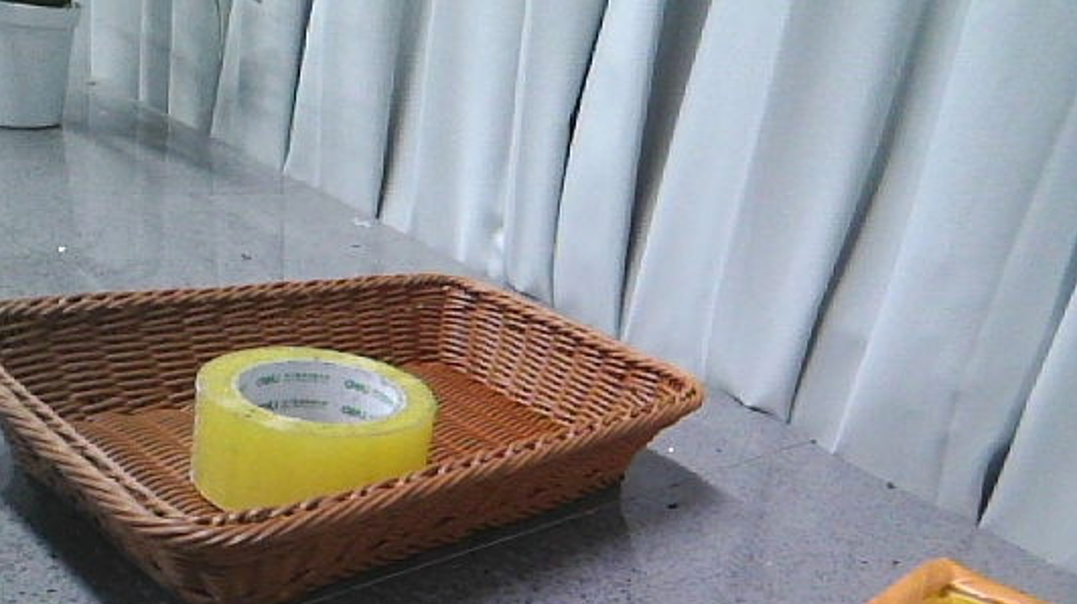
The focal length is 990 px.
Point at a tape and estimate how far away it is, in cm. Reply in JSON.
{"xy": [297, 422], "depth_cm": 43.9}
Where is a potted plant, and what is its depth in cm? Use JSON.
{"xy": [21, 13], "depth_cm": 101.0}
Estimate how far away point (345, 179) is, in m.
1.088
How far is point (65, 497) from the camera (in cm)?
44.1
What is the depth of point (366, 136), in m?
1.047
